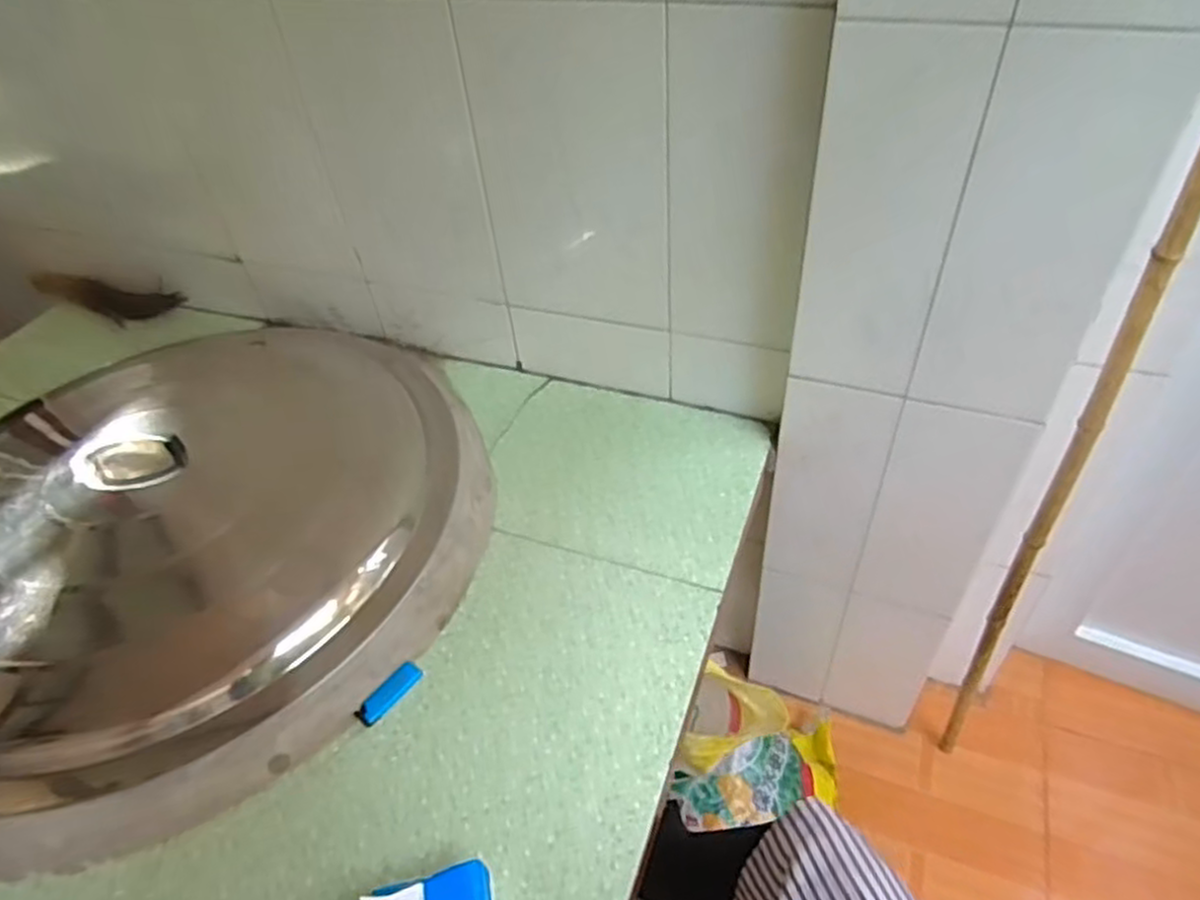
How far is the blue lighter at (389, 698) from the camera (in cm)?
78.4
